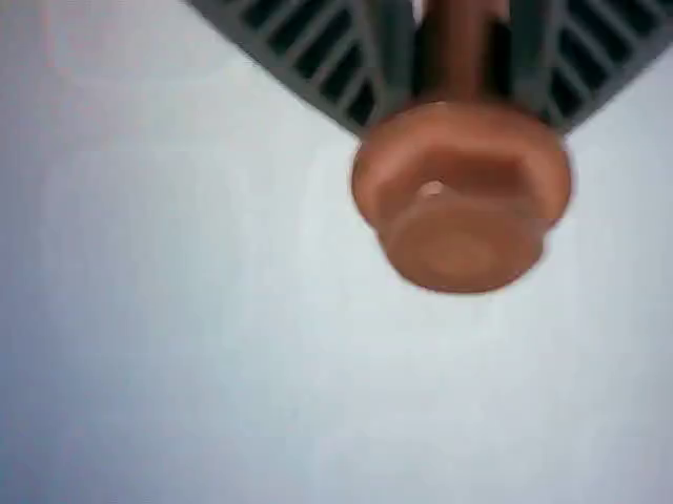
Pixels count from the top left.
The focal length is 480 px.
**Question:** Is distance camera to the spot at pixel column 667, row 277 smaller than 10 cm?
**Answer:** no

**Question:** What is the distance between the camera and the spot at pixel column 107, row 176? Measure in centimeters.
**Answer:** approximately 25.9 cm

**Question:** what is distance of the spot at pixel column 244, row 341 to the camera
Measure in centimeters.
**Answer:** approximately 26.7 cm

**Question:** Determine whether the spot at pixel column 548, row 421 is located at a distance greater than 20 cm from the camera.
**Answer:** yes

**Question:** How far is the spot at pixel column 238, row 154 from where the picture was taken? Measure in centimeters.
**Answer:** approximately 25.8 cm

